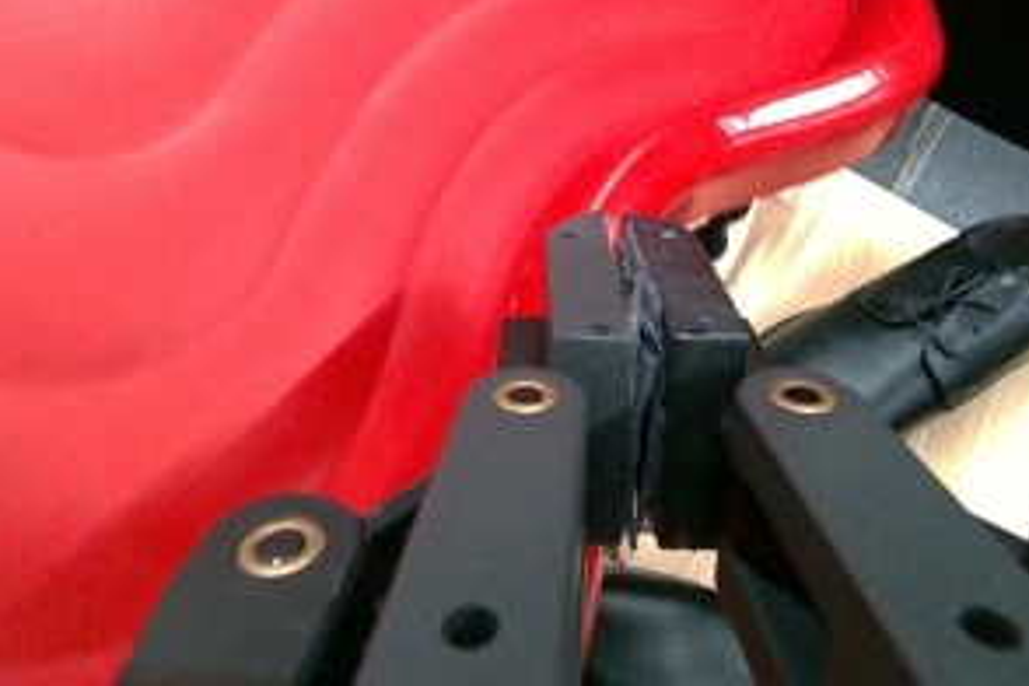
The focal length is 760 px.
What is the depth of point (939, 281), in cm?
43.4
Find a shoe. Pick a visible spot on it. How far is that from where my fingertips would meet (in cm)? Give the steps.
Where the fingertips would meet: at (606, 279), depth ≈ 11.2 cm
Shoe: at (950, 320), depth ≈ 41.8 cm
Ahead = object depth - fingertip depth = 41.8 - 11.2 = 30.6 cm
Right of the fingertips ≈ 21.7 cm
Down from the fingertips ≈ 2.8 cm
Total distance = √(ahead² + right² + down²) = √(30.6² + 21.7² + 2.8²) = 37.6 cm
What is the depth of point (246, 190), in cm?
11.0
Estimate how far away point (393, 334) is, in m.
0.12
